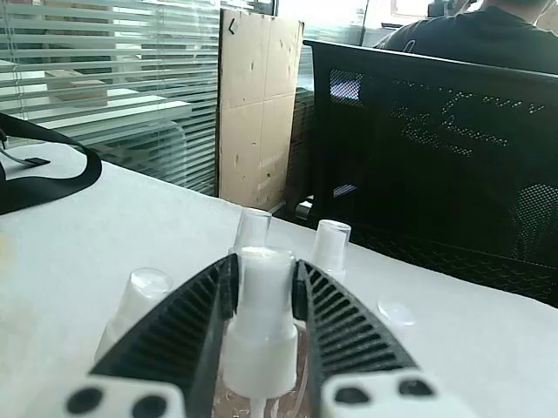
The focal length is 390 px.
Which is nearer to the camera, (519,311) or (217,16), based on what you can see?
(519,311)

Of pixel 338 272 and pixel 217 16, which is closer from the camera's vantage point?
pixel 338 272

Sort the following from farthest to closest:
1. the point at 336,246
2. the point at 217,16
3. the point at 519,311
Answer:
1. the point at 217,16
2. the point at 519,311
3. the point at 336,246

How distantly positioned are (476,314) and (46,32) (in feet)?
2.942

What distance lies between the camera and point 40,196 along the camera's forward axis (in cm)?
53.2

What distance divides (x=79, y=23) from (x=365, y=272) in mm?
807

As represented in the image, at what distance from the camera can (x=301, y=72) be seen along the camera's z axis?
4.735ft

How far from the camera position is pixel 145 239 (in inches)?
18.04

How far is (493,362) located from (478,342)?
0.021 metres

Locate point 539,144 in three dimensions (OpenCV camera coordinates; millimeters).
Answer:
(336, -77, 503)

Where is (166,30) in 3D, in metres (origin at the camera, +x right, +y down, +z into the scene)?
(-0.274, -0.447, 1.019)

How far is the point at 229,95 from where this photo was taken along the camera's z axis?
1096 millimetres

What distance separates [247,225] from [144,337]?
14.1cm

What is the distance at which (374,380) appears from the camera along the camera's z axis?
0.078 meters

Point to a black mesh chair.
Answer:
[436, 148]

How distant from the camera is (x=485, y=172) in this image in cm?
54.7

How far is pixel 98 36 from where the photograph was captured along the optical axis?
0.887 m

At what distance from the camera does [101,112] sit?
0.942 m
